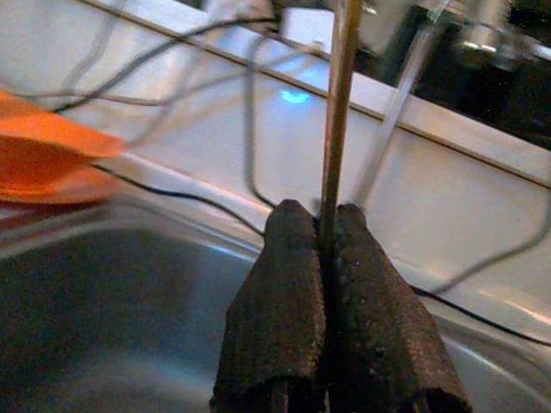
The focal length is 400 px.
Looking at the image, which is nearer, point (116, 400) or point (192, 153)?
point (116, 400)

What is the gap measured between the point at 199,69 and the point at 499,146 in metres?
0.39

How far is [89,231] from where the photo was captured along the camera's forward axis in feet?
1.14

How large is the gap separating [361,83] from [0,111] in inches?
15.74

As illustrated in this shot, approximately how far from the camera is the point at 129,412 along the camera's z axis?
1.283ft

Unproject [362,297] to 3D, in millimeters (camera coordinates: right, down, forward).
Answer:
(15, 15, 66)

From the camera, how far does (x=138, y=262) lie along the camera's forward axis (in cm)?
40.4

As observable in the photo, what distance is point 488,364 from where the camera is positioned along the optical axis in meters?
0.41

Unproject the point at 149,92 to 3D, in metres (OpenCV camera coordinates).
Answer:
(-0.161, -0.147, 0.501)

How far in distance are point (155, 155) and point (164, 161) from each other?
14 millimetres

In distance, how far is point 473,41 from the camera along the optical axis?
0.855ft

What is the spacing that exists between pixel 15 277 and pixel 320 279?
277 mm

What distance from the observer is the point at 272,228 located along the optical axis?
8.4 centimetres

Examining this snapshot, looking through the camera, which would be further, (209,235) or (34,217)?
(209,235)

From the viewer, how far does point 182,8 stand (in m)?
0.48

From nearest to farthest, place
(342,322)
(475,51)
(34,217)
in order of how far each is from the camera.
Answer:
(342,322)
(475,51)
(34,217)

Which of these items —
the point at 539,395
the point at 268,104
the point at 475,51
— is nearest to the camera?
the point at 475,51

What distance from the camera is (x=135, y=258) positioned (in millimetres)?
401

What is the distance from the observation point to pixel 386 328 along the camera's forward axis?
0.199ft

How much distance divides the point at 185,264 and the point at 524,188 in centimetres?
43.6

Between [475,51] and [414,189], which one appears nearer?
[475,51]

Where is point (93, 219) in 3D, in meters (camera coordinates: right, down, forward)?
(-0.169, 0.012, 0.368)

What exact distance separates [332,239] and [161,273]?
36.9 cm
